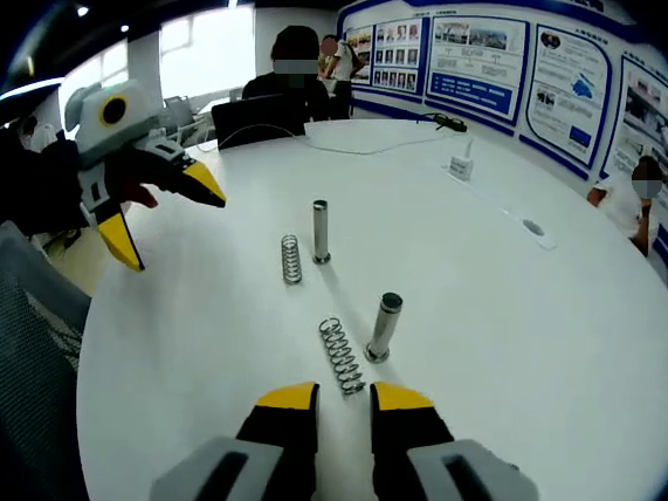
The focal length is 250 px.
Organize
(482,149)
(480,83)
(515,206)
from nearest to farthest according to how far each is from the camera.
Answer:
1. (515,206)
2. (482,149)
3. (480,83)

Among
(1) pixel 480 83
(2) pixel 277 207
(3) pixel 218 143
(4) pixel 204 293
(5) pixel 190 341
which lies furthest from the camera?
(1) pixel 480 83

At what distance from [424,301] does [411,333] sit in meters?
0.03

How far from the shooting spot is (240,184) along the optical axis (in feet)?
1.18

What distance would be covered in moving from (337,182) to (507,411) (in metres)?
0.34

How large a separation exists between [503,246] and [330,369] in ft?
0.81

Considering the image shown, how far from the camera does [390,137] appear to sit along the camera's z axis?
586 millimetres

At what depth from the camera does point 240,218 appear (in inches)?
11.08

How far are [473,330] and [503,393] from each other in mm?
58

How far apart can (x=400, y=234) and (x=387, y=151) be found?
0.30 m

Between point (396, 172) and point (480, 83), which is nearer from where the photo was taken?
point (396, 172)

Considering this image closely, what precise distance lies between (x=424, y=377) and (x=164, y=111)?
4645mm

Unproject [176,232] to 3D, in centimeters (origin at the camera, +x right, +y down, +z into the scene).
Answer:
(-19.8, -2.6, 26.4)

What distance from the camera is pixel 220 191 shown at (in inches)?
6.61

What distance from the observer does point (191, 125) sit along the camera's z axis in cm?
165.9

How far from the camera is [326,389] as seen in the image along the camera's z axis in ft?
0.44

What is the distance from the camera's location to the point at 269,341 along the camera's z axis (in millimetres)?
160

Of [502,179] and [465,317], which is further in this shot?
[502,179]

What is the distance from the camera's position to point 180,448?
0.09 m

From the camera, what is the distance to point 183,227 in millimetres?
272

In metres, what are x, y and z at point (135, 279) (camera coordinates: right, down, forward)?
(-0.216, 0.026, 0.202)

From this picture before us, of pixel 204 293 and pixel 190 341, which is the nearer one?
pixel 190 341

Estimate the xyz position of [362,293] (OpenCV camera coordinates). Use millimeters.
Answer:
(22, 34, 194)
